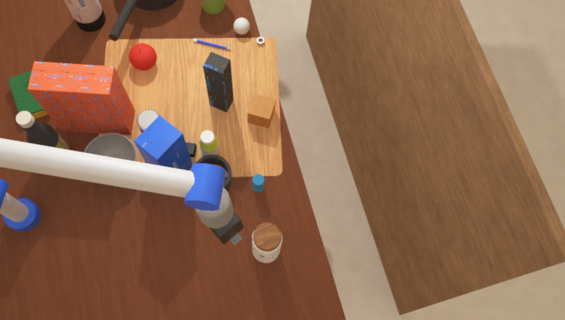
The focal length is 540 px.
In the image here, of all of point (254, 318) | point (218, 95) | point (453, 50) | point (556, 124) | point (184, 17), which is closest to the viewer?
point (453, 50)

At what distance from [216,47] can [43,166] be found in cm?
71.2

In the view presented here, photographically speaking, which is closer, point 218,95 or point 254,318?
point 254,318

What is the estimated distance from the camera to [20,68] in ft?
4.520

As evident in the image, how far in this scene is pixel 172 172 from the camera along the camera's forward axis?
0.828 m

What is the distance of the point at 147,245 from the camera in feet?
4.057

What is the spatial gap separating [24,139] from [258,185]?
0.585m

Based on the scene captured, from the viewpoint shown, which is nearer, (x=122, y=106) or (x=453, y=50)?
(x=453, y=50)

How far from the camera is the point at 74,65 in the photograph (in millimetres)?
1145

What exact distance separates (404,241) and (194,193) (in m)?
1.006

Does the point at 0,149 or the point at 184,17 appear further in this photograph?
the point at 184,17

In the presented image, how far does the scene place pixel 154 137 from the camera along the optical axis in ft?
3.663

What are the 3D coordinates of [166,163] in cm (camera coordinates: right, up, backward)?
(-24.7, -0.8, -115.6)

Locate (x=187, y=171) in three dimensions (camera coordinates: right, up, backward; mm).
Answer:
(-147, -18, -838)

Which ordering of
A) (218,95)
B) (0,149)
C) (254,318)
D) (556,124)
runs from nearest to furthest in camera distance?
(0,149) → (254,318) → (218,95) → (556,124)

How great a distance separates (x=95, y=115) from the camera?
4.029 ft

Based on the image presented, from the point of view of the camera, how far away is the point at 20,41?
140.5 centimetres

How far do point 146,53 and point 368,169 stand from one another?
868 mm

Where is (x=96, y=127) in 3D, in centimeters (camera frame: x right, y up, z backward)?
(-44.2, 7.7, -129.3)

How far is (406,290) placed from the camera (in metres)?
1.761

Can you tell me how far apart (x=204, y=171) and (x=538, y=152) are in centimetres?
175.2

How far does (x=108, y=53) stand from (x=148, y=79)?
131 millimetres

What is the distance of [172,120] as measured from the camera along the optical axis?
134.7 cm
